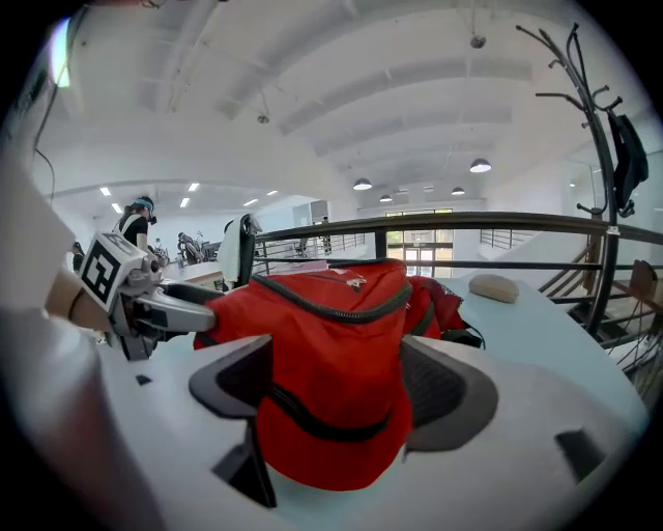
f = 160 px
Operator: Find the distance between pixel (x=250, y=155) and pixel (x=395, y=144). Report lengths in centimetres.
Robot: Roughly 400.3 centimetres.
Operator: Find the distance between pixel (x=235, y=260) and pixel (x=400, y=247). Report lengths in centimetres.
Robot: Roughly 835.1 centimetres.
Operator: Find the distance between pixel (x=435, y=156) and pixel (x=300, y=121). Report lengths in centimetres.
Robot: Roughly 423.4 centimetres.
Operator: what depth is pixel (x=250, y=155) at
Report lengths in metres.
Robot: Roughly 2.850 metres.
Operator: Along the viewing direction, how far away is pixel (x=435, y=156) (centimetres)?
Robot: Roughly 398.6 centimetres.
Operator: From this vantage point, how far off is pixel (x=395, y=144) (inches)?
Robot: Roughly 152.3 inches.
